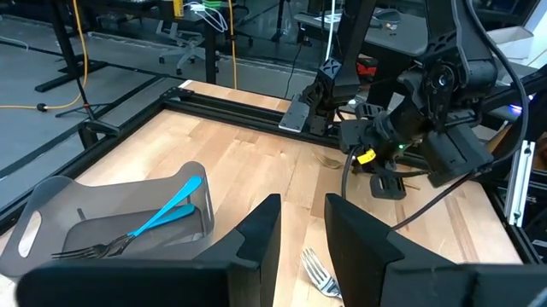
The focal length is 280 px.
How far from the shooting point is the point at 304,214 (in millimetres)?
446

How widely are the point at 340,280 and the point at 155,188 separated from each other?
14.30 inches

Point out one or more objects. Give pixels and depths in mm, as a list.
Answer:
- blue-handled fork (162, 217): 377 mm

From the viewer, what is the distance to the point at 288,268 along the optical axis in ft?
1.20

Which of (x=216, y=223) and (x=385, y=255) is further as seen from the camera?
(x=216, y=223)

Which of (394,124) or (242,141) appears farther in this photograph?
(242,141)

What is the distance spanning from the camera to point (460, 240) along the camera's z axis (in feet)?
1.44

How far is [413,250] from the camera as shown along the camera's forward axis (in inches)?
2.46

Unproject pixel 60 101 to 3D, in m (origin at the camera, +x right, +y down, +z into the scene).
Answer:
(-1.724, -0.436, 2.186)

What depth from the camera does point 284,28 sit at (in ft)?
11.60

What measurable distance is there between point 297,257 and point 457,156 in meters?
0.24

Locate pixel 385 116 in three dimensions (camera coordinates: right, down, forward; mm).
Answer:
(166, -60, 417)

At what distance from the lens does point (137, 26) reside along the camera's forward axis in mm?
3445

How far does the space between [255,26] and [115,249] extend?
145.84 inches

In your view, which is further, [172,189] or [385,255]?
[172,189]

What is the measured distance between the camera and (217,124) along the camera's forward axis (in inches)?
25.00

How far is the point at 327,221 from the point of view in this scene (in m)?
0.10

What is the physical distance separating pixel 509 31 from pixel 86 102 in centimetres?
403.0
